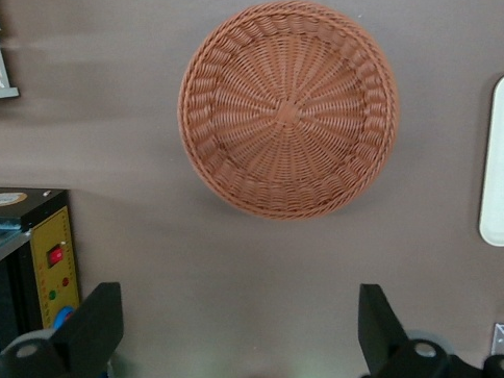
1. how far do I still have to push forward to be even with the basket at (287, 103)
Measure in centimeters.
42.7 centimeters
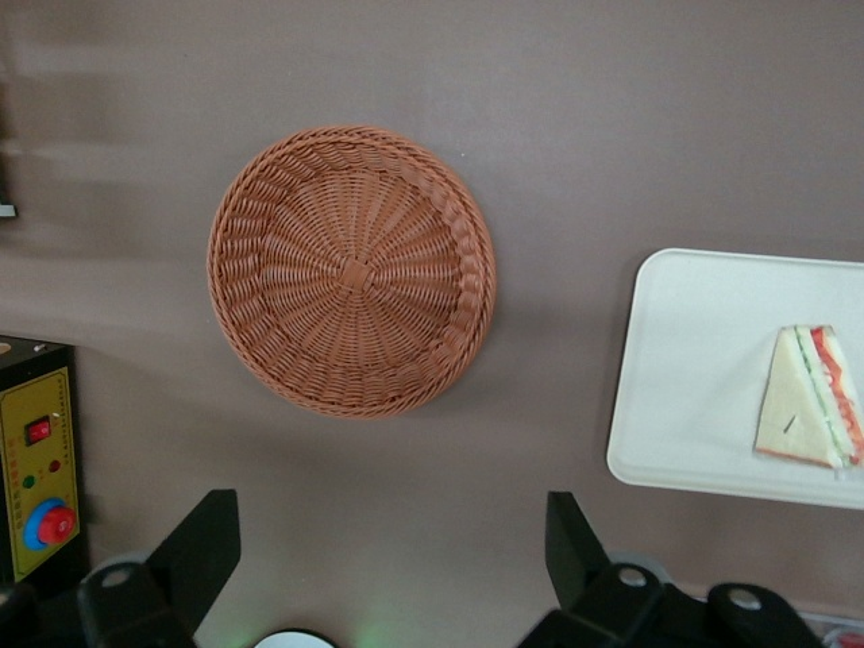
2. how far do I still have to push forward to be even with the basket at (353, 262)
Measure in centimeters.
40.5 centimeters
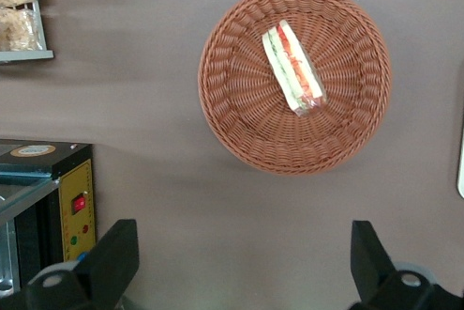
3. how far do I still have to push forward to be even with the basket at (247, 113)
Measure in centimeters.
44.3 centimeters
